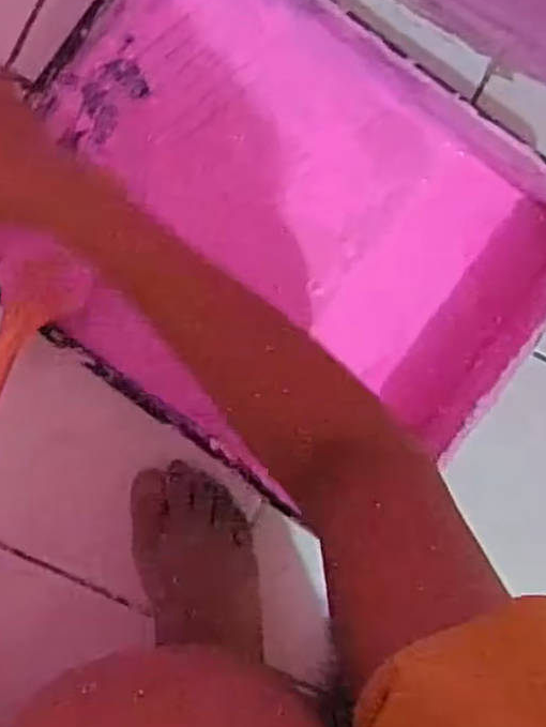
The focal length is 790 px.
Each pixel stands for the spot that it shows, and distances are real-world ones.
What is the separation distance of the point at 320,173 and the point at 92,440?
249mm

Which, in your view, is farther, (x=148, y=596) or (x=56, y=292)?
(x=148, y=596)

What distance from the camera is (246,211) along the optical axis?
53.8 centimetres

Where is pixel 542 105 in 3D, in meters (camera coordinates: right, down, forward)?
(0.195, -0.188, 0.575)

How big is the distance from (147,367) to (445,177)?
0.234 m

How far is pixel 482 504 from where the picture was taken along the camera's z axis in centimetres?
80.4

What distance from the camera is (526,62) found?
21.85 inches

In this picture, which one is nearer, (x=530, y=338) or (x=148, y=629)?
(x=530, y=338)

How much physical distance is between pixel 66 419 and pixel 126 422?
46 millimetres

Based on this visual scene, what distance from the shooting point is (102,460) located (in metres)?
0.571

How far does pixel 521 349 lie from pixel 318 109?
0.202 metres

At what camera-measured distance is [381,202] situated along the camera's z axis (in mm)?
533

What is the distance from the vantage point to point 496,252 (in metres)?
0.534

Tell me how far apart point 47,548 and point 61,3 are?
382mm

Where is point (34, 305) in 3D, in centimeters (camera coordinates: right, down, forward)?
(-14.8, -3.6, 48.4)

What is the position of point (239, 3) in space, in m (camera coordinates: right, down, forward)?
(-0.022, -0.231, 0.495)

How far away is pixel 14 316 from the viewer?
477 millimetres

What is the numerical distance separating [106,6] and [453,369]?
320 mm

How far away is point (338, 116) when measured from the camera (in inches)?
20.21

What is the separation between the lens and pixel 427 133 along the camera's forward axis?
1.706ft
